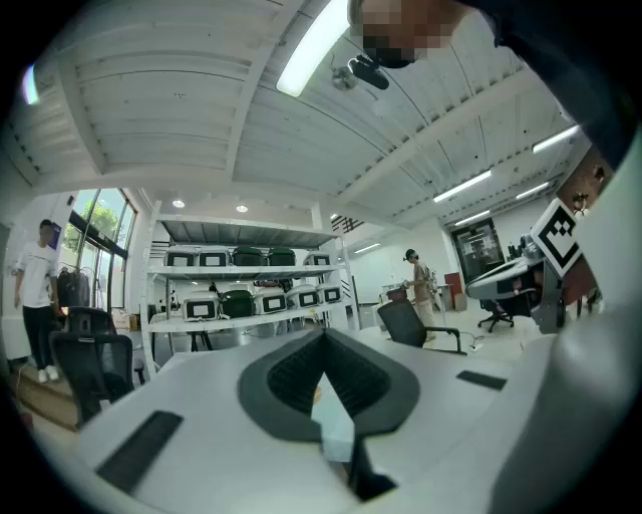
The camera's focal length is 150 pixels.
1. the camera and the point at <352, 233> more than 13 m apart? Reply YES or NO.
NO
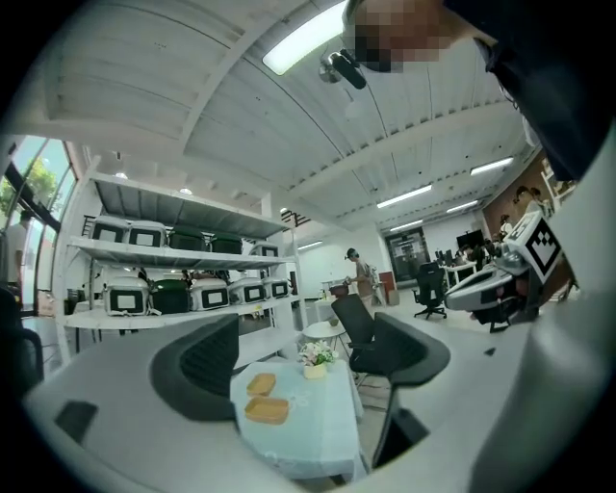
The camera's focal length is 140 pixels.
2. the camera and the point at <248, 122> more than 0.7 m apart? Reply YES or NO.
YES
